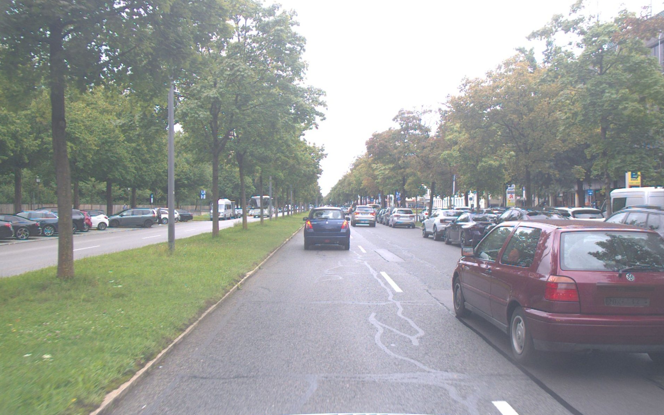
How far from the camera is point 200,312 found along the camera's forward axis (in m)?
7.52

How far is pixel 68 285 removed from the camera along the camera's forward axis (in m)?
8.54

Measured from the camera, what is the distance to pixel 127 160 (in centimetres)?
5023

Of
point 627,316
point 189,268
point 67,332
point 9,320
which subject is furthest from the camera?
point 189,268

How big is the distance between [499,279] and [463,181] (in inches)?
987

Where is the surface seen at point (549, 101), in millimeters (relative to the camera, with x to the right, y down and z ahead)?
(7803, -3638, 20188)

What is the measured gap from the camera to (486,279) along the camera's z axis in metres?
6.76

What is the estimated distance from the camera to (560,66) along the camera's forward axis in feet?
52.8

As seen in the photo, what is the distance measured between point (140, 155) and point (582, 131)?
45167 mm

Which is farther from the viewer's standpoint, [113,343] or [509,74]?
[509,74]

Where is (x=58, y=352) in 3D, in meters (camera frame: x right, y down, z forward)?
(-2.47, 1.25, 5.14)

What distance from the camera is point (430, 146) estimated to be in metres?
37.2

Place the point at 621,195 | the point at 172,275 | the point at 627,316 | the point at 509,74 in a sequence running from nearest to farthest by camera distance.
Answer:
1. the point at 627,316
2. the point at 172,275
3. the point at 509,74
4. the point at 621,195

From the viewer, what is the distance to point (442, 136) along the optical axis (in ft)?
123

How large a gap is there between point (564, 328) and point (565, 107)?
15.0m

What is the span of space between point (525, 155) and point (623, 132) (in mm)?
5158

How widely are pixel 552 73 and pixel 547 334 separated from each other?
13.2m

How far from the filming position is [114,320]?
6528 mm

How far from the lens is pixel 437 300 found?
9436mm

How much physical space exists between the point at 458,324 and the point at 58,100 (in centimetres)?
682

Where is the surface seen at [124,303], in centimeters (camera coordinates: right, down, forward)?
(-286, 126, 784)

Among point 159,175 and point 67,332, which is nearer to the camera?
point 67,332

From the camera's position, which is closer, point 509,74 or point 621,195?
point 509,74
